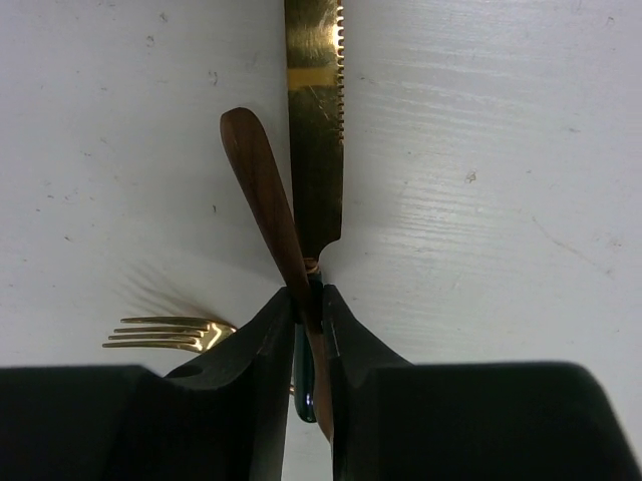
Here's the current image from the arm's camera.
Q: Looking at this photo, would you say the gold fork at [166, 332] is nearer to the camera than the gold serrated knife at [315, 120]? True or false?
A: false
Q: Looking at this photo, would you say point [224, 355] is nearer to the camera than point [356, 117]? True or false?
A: true
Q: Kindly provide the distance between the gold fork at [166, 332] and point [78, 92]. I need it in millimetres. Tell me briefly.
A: Somewhere around 102 millimetres.
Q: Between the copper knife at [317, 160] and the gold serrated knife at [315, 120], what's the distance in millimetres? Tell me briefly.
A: Just about 12 millimetres.
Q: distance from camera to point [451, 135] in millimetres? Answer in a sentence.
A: Point [451, 135] sits about 122 millimetres away.
